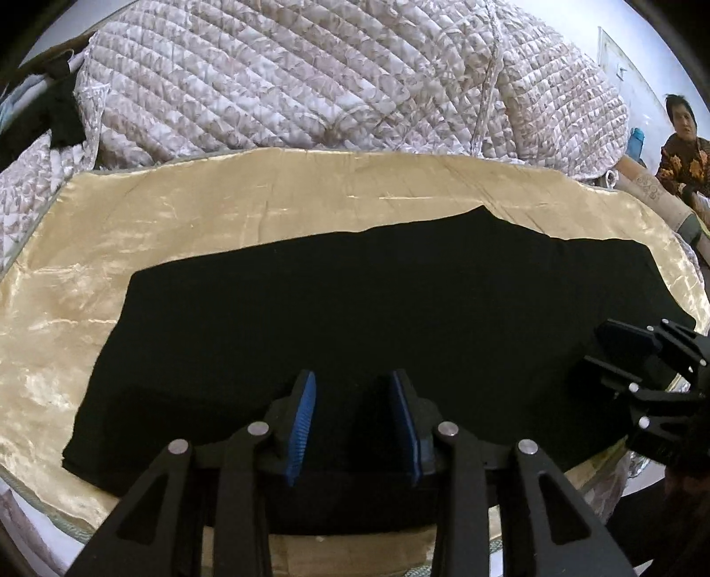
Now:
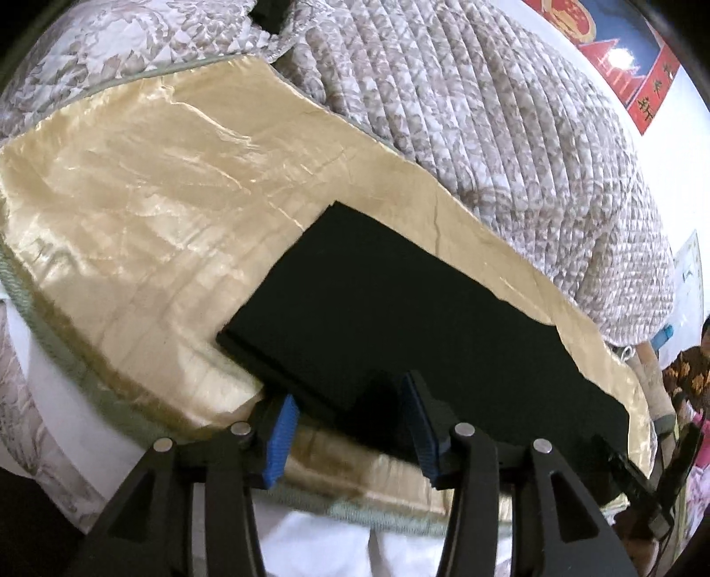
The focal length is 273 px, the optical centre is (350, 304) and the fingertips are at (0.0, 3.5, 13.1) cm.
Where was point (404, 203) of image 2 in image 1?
[225, 207]
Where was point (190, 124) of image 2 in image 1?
[42, 288]
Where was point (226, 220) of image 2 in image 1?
[59, 364]
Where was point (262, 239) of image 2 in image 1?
[81, 362]
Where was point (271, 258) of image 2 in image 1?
[87, 375]
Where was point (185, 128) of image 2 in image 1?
[39, 295]
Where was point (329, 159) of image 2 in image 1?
[151, 221]
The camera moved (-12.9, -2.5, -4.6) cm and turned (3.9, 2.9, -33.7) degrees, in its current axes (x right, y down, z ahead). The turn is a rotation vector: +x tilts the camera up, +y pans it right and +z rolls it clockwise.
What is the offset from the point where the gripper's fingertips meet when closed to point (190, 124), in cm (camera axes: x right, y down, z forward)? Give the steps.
Match in image 1: (42, 288)
Lens distortion: too large to triangulate
Depth by eye ≈ 18.0 cm
Right of the camera ≈ -14.9 cm
Down from the camera ≈ -16.8 cm
Offset = (right, down, depth) - fingertips = (-14.9, -16.8, 18.0) - (0.0, 3.5, 13.1) = (-14.9, -20.3, 4.9) cm
Would the fingertips close on that exact spot? no
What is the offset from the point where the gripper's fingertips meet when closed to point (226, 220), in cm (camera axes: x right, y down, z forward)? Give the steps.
Match in image 1: (59, 364)
Lens distortion: too large to triangulate
Depth by eye ≈ 14.2 cm
Right of the camera ≈ -7.2 cm
Down from the camera ≈ -4.9 cm
Offset = (right, down, depth) - fingertips = (-7.2, -4.9, 14.2) - (0.0, 3.5, 13.1) = (-7.2, -8.4, 1.1) cm
Would the fingertips close on that exact spot? no
